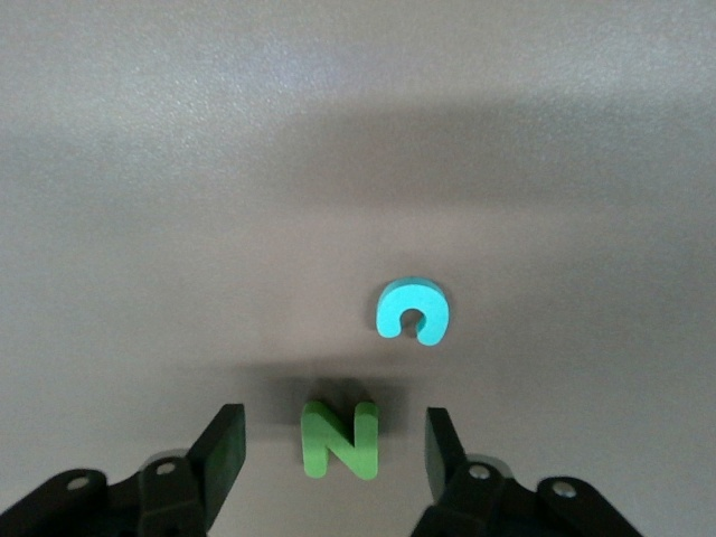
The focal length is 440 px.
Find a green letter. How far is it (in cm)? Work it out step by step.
Pixel: (324, 433)
Opposite edges: (302, 440), (376, 440)
Span in the image = 376 − 302 = 74 px
True span ≈ 2.9 cm
Distance from the camera = focal length × true span / span in the image = 440 × 2.9 / 74 = 17.2 cm
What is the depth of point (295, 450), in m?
0.178
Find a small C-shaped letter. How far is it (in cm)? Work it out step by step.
Pixel: (408, 293)
Opposite edges: (378, 302), (449, 316)
Span in the image = √((449 − 378)² + (316 − 302)²) = 72 px
True span ≈ 2.5 cm
Distance from the camera = focal length × true span / span in the image = 440 × 2.5 / 72 = 15.3 cm
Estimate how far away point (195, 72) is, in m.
0.133
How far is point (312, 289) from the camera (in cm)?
15.5
